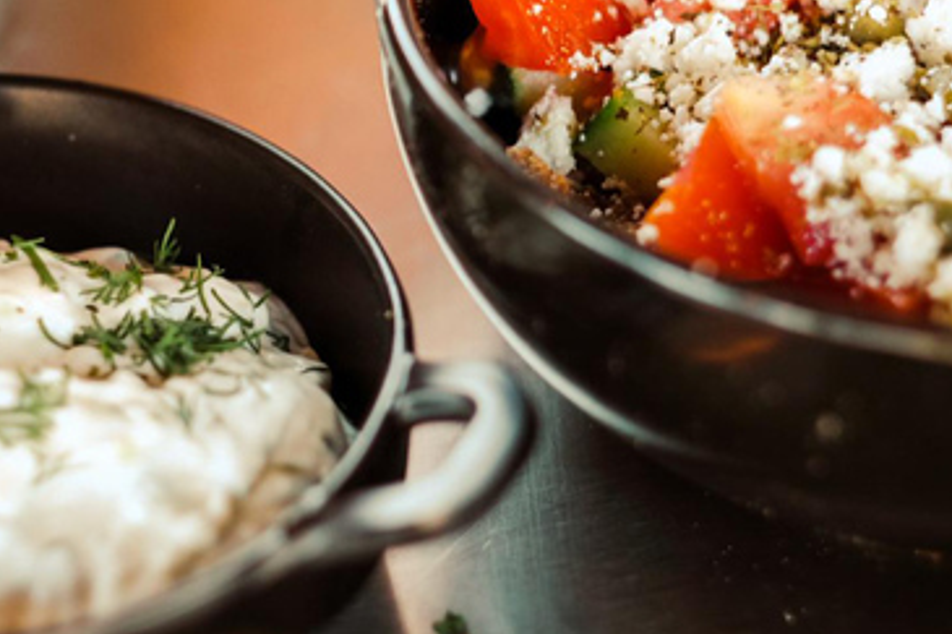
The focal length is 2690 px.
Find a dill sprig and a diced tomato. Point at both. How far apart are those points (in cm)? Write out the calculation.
Dill sprig: at (163, 340), depth ≈ 37.7 cm
Diced tomato: at (757, 176), depth ≈ 36.7 cm
Offset across the image ≈ 8.5 cm
Depth offset = 37.7 - 36.7 = 1.0 cm
Total distance = sqrt(offset across the image^2 + depth offset^2) = sqrt(8.5^2 + 1.0^2) = 8.6 cm
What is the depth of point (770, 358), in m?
0.326
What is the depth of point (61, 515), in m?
0.344
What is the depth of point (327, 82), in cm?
50.4
